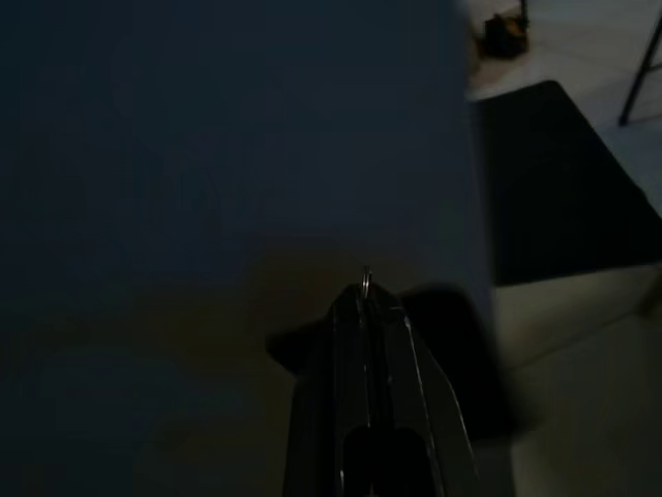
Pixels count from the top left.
the surface at x=644, y=329 farther than the surface at x=349, y=424 by - 78.4 cm
the surface at x=605, y=330 farther than the surface at x=336, y=385 by - 79.8 cm
the surface at x=632, y=265 depth estimate - 93.1 cm
depth diff the surface at x=587, y=294 - the surface at x=388, y=338 - 84.1 cm
estimated 3D distance, the surface at x=349, y=424 to the surface at x=336, y=385 - 0.8 cm
the surface at x=644, y=329 to the surface at x=587, y=294 dist - 12.0 cm
